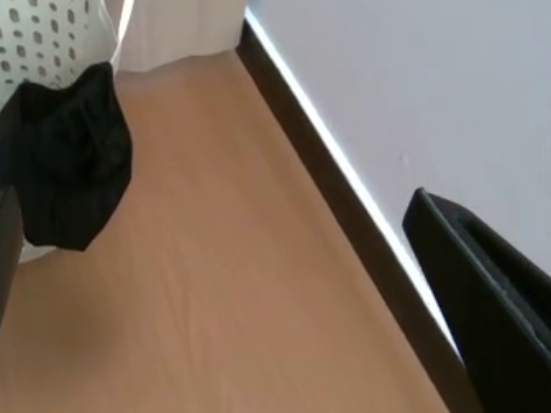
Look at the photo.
Which of the two, point (456,146) or point (351,238), is further from the camera?
Options: point (351,238) | point (456,146)
=> point (351,238)
Let me check the distance from point (351,238) to point (330,117).
Options: 7.7 inches | 5.2 inches
=> 7.7 inches
Let me know whether point (241,256) is farther from the camera than 10 inches.
Options: Yes | No
=> Yes
Distance of point (187,333) relative to point (456,146)?
Options: 31.8 inches | 9.0 inches | 16.9 inches
=> 16.9 inches
